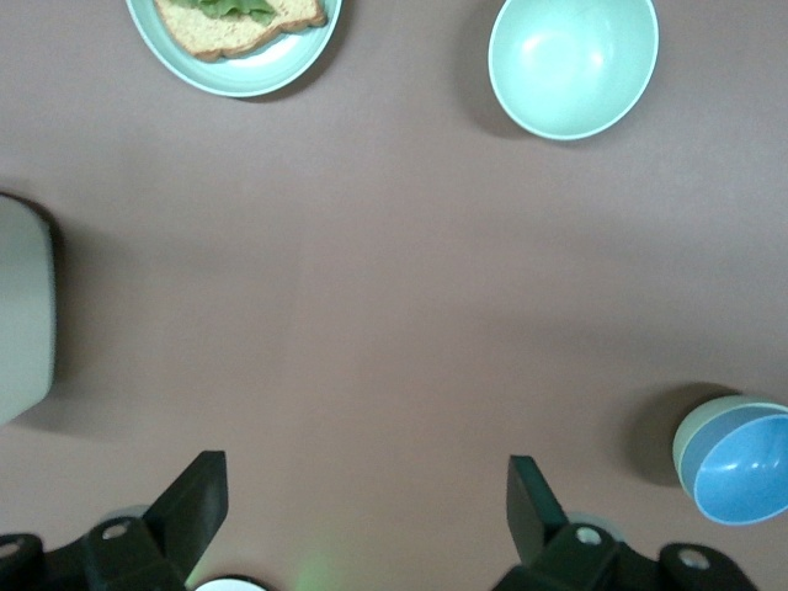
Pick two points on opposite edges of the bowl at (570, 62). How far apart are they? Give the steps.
True span ≈ 13.5 cm
Edge pixels: (489, 70), (653, 70)
Span in pixels = 653 - 489 = 164 px
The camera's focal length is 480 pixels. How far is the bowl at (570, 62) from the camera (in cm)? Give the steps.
Distance from the camera = focal length * true span / span in pixels = 480 * 13.5 / 164 = 39.5 cm
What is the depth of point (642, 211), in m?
0.471
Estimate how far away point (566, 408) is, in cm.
53.9
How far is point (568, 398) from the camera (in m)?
0.535
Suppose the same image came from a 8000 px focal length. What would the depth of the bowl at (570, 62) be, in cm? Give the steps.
Distance from the camera = focal length * true span / span in pixels = 8000 * 13.5 / 164 = 658.5 cm
